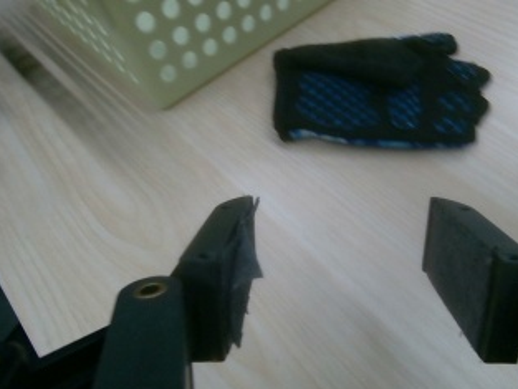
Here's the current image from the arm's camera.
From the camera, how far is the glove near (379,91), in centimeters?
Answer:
Looks like 20.2 cm.
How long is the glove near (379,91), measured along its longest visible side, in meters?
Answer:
Approximately 0.116 m.
